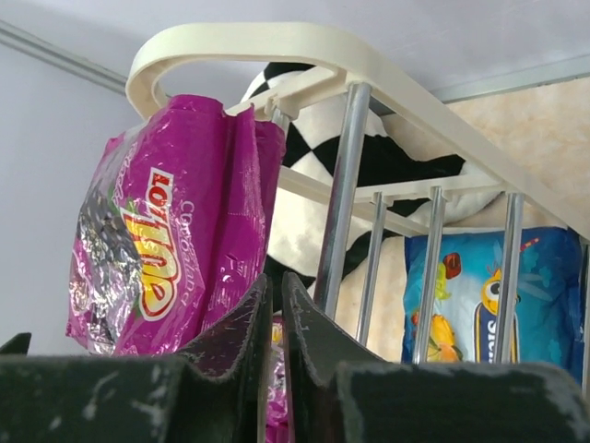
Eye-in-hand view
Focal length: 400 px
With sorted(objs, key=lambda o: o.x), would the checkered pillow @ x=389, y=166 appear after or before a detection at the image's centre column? after
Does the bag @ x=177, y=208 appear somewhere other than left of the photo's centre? no
